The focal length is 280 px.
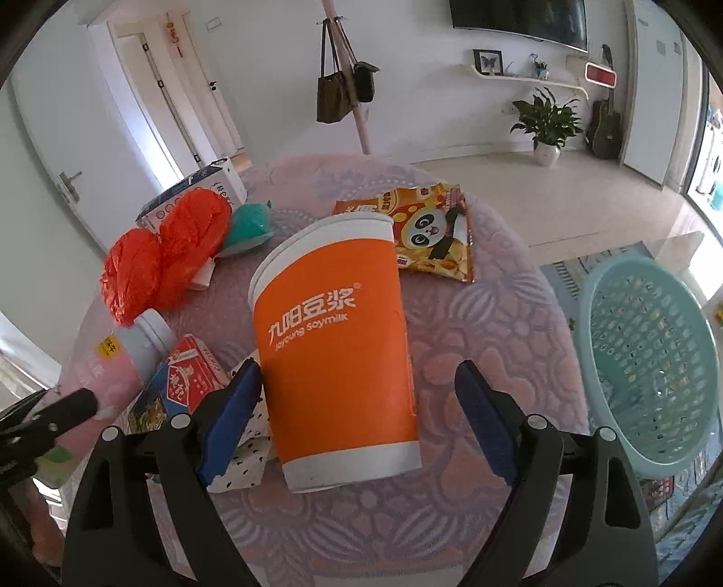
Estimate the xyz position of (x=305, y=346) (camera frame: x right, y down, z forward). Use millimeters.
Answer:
(-21, 20, 102)

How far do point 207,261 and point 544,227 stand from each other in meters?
1.391

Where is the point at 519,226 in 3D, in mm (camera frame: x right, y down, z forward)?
(754, -317, 1143)

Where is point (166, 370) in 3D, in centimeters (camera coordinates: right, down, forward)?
(-12.4, 4.9, 14.1)

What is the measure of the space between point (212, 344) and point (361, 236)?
13.0 centimetres

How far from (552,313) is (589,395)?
11.2 cm

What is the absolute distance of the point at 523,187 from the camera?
131.1cm

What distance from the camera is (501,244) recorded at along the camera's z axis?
0.169 meters

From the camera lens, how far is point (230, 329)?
0.176 meters

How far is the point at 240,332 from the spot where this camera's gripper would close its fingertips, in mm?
93

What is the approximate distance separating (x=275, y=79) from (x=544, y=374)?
1.673 m

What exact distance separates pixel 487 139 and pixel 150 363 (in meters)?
1.980

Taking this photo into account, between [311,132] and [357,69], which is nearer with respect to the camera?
[357,69]

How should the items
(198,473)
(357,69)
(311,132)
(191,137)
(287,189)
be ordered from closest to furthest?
1. (198,473)
2. (287,189)
3. (357,69)
4. (311,132)
5. (191,137)

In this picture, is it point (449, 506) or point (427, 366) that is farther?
point (427, 366)

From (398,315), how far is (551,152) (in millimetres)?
1926

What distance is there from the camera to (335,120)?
1128 millimetres

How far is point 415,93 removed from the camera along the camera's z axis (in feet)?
4.165

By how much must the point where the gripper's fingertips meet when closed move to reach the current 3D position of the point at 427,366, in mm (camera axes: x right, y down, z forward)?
(32, 0, 4)

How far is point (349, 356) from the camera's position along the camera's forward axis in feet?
0.318

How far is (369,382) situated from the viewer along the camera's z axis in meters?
0.093

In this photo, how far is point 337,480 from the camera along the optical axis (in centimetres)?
7.7

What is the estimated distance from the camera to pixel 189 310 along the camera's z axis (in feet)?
0.649

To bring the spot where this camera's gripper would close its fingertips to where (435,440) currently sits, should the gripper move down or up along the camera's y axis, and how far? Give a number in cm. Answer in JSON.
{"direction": "down", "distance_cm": 3.1}

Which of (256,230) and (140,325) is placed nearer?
(140,325)

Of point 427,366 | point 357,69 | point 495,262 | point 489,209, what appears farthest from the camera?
point 357,69

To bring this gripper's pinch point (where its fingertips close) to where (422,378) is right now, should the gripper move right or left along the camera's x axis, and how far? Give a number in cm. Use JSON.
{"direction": "right", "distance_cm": 2.9}
